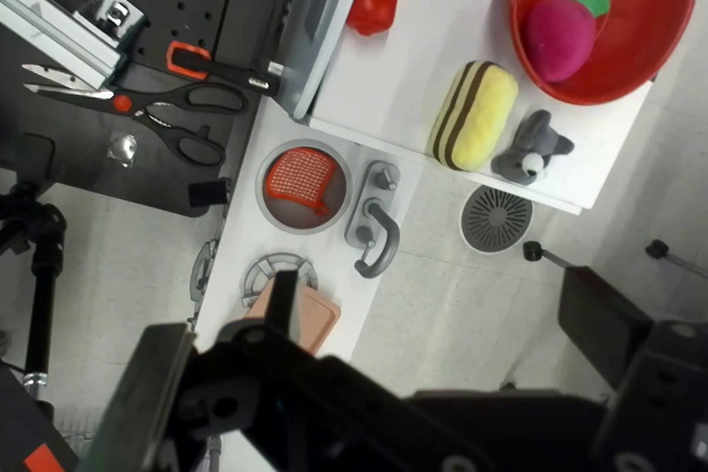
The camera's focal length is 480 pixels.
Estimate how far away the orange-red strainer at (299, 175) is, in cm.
84.4
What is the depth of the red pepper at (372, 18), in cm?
36.5
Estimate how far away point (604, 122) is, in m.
0.454
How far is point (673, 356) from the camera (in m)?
0.100
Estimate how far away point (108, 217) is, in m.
1.160
